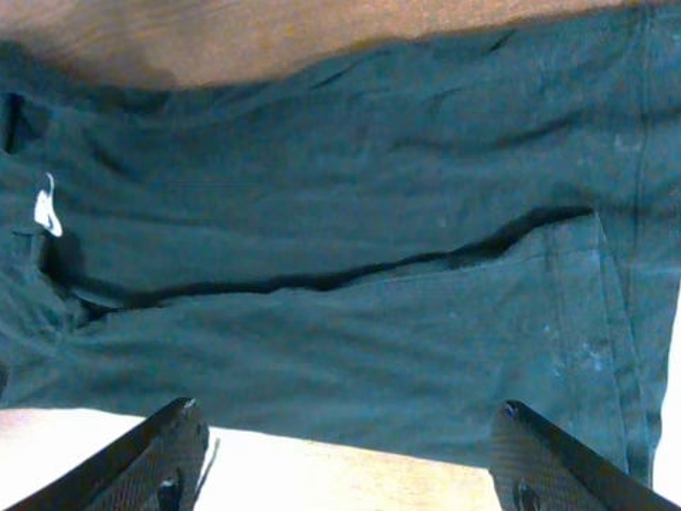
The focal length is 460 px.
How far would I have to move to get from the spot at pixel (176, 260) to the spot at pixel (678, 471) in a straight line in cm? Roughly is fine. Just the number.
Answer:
33
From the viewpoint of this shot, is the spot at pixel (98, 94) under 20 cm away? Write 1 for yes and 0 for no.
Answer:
0
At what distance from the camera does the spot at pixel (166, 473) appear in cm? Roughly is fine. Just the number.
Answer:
8
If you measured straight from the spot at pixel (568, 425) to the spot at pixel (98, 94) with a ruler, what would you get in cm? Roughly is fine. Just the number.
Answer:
39
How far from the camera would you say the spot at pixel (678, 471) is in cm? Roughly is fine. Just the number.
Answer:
24
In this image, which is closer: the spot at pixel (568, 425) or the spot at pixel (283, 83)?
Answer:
spot at pixel (568, 425)
